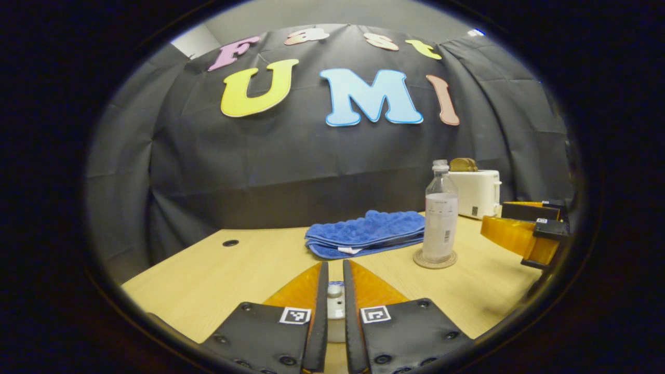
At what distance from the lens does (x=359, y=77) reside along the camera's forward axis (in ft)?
1.73

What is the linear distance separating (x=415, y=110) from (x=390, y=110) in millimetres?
115

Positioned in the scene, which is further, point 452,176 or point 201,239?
point 201,239

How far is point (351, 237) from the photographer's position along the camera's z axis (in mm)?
395

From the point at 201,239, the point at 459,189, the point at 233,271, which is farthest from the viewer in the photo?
the point at 201,239

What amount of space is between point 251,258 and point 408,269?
35.9 centimetres

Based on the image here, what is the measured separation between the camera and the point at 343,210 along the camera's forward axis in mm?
580

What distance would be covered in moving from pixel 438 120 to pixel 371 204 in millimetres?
522

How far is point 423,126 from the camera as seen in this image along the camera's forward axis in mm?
555

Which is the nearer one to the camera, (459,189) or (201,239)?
(459,189)

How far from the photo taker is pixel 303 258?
35.4 cm

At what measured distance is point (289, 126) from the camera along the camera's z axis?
0.53 meters

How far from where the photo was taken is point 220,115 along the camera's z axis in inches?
19.01

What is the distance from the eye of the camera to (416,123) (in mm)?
549

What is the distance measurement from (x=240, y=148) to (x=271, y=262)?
1.468 feet

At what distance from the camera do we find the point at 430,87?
537 mm

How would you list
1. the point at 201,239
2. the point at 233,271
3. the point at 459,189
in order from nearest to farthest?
the point at 233,271 < the point at 459,189 < the point at 201,239

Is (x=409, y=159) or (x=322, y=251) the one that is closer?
(x=322, y=251)

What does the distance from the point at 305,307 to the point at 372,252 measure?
1.009ft

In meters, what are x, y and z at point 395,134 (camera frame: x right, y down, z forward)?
(0.236, -0.239, 0.555)

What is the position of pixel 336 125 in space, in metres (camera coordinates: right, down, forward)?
(0.016, -0.259, 0.539)

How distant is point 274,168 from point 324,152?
18.1cm

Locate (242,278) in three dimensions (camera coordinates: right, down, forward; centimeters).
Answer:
(-18.1, 19.9, 25.3)
